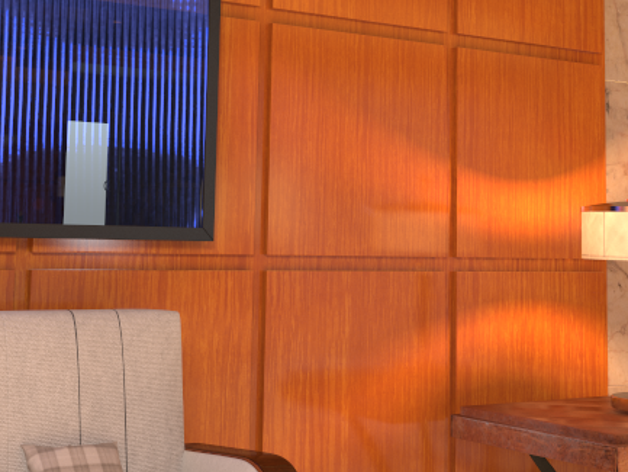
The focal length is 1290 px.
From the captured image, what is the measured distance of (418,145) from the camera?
4.51m

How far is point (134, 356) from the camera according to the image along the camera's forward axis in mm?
3563

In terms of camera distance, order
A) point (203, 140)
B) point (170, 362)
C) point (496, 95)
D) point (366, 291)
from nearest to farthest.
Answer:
point (170, 362), point (203, 140), point (366, 291), point (496, 95)

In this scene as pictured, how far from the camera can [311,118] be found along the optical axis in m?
4.24

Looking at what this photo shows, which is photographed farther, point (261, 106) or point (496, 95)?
point (496, 95)

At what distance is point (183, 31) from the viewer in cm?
390

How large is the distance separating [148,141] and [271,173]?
1.59 ft

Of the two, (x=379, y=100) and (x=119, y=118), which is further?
(x=379, y=100)

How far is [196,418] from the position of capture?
401 centimetres

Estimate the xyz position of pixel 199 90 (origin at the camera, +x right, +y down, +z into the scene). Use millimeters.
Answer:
(-353, -445, 3934)

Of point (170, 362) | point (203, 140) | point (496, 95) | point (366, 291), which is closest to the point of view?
point (170, 362)

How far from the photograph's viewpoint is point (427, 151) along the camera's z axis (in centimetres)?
453

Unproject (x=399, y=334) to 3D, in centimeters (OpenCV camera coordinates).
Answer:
(29, 33, 446)

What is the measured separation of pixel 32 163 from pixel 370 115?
1264mm

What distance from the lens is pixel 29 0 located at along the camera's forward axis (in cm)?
361

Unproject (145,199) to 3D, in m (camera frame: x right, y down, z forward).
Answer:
(-0.50, -0.11, 3.83)

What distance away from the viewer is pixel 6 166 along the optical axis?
3581mm

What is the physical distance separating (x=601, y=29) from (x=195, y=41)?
1.88 meters

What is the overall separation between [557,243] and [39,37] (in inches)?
86.7

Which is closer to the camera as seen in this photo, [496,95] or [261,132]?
[261,132]

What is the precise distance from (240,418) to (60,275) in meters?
0.76

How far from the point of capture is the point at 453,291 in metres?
4.62

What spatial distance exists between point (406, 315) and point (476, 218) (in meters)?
0.46
